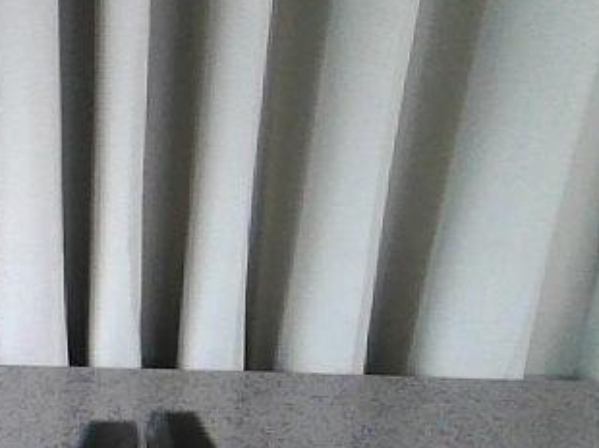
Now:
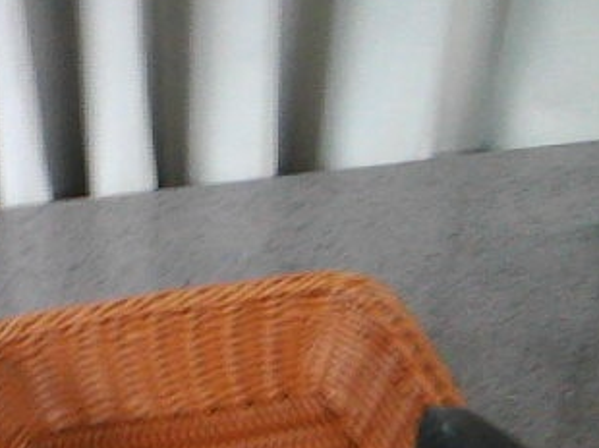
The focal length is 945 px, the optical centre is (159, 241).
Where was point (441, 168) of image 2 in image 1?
[533, 391]
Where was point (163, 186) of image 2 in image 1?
[250, 369]
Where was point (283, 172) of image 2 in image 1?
[371, 373]
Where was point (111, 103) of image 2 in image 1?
[216, 281]
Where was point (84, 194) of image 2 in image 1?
[172, 366]
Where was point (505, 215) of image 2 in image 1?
out of view
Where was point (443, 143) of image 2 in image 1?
[534, 366]
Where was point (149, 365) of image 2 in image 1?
out of view
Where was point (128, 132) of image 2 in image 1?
[228, 311]
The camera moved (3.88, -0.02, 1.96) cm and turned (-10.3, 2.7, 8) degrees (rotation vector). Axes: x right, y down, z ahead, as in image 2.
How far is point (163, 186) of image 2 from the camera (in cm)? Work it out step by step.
Match in image 1: (250, 369)
Lens distortion: small
With the camera's turn undone = (250, 369) rotated by (10.3, -2.7, -8) degrees = (210, 188)
Parallax in x = 210 - 163 = 47 px
Pixels from centre = 210 - 159 = 51 px
Depth = (focal length × move right - pixels from centre × move ahead) / parallax = (945 × 3.88 - 51 × 1.96) / 47 = (3666.6 - 99.96) / 47 = 3566.64 / 47 = 75.9 cm
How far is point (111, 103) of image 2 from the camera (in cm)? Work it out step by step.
Match in image 1: (216, 281)
Lens distortion: small
With the camera's turn undone = (216, 281) rotated by (10.3, -2.7, -8) degrees = (165, 106)
Parallax in x = 165 - 111 = 54 px
Pixels from centre = 165 - 159 = 6 px
Depth = (focal length × move right - pixels from centre × move ahead) / parallax = (945 × 3.88 - 6 × 1.96) / 54 = (3666.6 - 11.76) / 54 = 3654.84 / 54 = 67.7 cm
